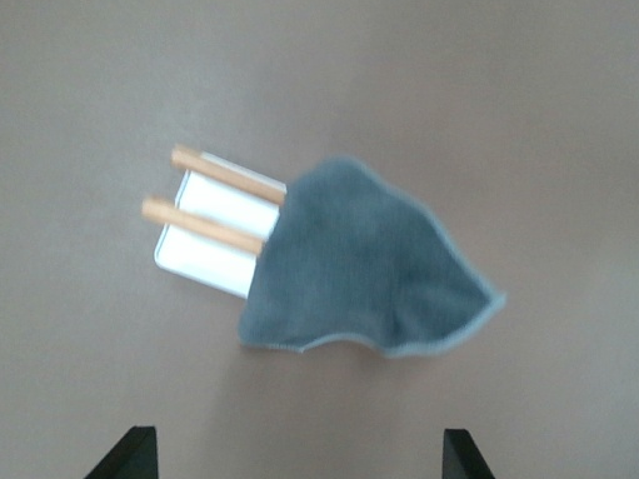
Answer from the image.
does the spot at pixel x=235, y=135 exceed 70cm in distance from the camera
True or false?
false
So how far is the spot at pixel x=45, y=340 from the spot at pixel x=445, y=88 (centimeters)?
42.6cm
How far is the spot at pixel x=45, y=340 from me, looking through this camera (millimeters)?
396mm
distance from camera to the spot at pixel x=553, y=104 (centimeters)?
50.1cm
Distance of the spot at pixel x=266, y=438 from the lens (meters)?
0.424m
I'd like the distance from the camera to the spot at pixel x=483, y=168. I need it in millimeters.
481mm
